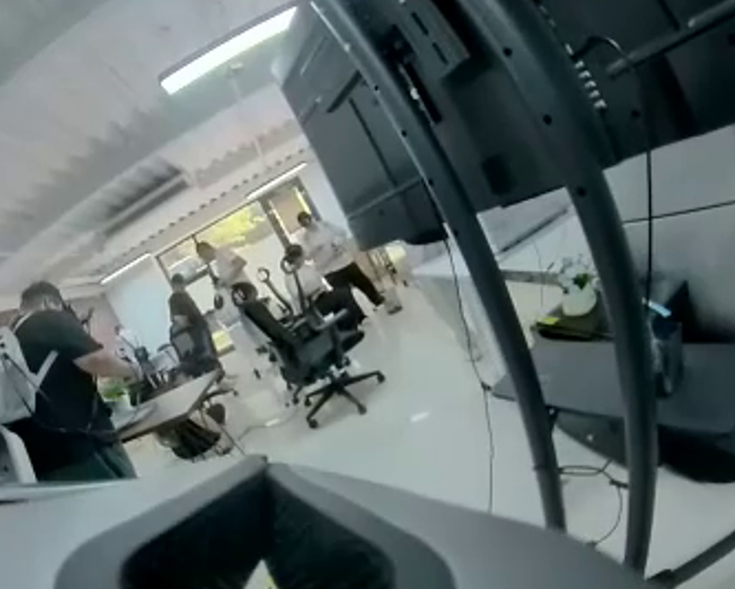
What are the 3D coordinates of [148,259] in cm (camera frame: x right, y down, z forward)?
(-274.8, -45.5, 360.0)

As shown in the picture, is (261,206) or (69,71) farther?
(261,206)

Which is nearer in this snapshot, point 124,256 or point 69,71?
point 69,71

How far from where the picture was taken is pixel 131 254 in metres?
3.519

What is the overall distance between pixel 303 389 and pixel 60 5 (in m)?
3.196

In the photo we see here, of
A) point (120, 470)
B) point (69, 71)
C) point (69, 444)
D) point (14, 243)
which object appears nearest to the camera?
point (69, 444)

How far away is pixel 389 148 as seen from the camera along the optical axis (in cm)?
74.6

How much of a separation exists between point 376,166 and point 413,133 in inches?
11.51

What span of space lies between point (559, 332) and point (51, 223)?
4172 millimetres

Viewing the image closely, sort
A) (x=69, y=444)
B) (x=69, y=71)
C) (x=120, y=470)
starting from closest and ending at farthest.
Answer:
(x=69, y=444)
(x=120, y=470)
(x=69, y=71)

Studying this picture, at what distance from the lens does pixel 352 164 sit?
2.873 ft

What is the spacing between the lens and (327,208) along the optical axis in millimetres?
4376

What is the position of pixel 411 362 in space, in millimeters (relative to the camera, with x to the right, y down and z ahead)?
(345, 520, 2608)

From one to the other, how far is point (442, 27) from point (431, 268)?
1.243m

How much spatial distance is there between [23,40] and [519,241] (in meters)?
2.664

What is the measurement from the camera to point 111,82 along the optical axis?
1.680m

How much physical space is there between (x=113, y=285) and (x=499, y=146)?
4.561 metres

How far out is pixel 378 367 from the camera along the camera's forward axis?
2798mm

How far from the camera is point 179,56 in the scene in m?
1.924

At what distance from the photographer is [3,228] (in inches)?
80.88

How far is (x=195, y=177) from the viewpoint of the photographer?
3.719m

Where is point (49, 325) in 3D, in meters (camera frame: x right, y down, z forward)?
(-1.189, 0.133, 0.889)

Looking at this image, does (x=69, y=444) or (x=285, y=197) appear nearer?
(x=69, y=444)
